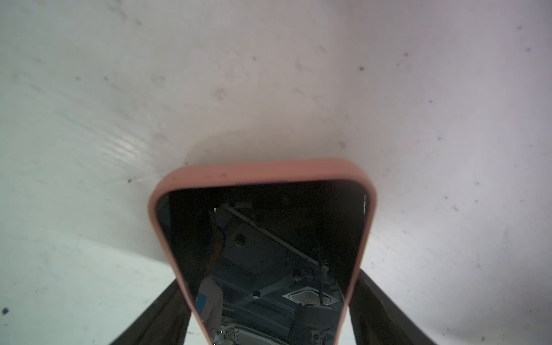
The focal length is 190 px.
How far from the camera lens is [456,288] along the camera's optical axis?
15.2 centimetres

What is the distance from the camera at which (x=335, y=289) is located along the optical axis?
94 mm

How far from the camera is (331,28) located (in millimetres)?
62

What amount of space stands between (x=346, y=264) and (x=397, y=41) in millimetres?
80

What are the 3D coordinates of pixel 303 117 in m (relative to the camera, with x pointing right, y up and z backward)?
(0.012, 0.019, -0.073)

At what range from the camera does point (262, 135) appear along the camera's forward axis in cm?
7.4

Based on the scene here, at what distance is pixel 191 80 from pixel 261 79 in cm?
2.2

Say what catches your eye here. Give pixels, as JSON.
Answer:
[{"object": "pink phone case", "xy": [262, 172]}]

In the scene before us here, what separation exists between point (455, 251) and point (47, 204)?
21.7 centimetres

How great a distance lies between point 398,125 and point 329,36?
0.045m

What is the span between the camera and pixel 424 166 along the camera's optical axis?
0.092 metres

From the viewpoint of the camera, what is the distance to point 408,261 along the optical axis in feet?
0.412

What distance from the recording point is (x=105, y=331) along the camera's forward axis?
108 mm

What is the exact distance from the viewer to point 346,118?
0.076 metres

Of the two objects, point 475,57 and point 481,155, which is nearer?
point 475,57

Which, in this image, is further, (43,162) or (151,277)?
(151,277)

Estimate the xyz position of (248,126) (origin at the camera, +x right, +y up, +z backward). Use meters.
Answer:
(-0.009, 0.015, -0.071)
